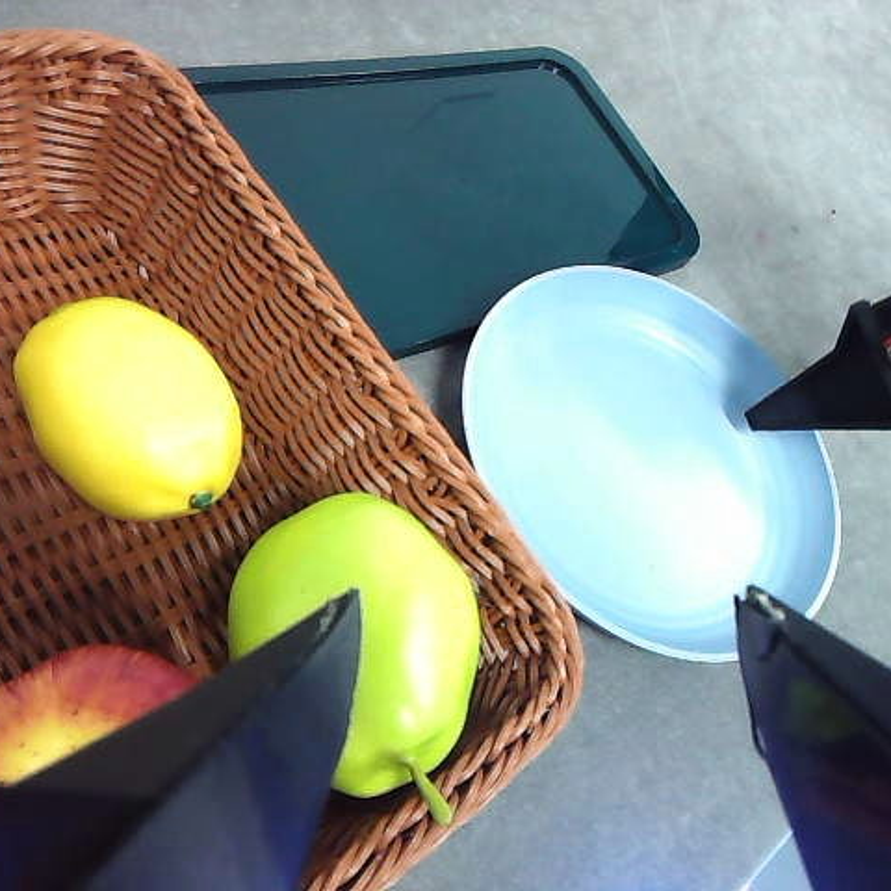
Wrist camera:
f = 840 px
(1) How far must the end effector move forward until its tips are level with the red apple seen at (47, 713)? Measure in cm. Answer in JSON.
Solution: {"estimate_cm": 4.2}
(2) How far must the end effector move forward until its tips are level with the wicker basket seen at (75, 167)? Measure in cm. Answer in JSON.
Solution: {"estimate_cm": 22.2}
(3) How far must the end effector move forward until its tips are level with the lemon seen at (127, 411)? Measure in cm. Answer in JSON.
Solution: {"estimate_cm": 11.8}
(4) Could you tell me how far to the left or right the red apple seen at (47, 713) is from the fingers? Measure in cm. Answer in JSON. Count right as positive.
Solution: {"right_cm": -11.3}
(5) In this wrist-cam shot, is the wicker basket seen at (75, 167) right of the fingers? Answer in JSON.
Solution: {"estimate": false}
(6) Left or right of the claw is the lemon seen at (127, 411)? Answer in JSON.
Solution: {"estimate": "left"}
